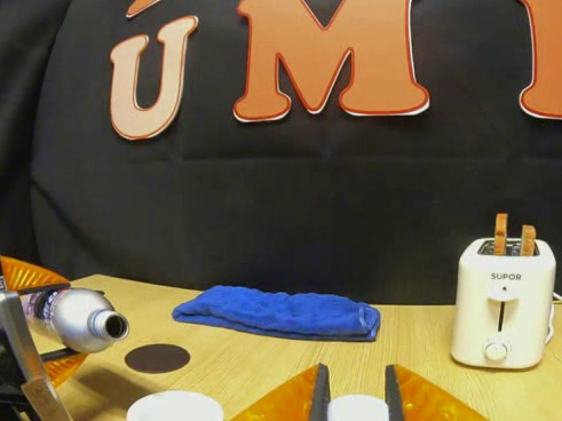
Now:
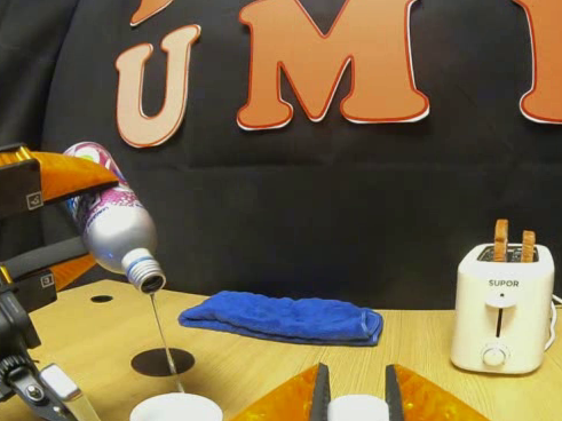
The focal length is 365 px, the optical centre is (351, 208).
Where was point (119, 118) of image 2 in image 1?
[113, 110]
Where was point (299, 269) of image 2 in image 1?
[295, 263]
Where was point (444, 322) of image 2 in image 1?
[443, 317]
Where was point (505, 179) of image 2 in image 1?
[503, 173]
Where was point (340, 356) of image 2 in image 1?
[338, 352]
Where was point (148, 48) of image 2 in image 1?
[143, 39]
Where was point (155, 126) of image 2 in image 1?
[149, 118]
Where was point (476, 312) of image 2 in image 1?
[478, 306]
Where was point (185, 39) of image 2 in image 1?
[182, 30]
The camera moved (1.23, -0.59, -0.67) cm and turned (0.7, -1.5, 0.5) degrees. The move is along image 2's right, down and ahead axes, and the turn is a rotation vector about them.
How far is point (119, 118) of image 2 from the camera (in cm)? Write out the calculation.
Match in image 1: (113, 110)
Lens distortion: too large to triangulate
Estimated depth ≈ 83.3 cm
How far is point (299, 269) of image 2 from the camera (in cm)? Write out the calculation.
Match in image 1: (295, 263)
Lens distortion: too large to triangulate
Estimated depth ≈ 72.0 cm
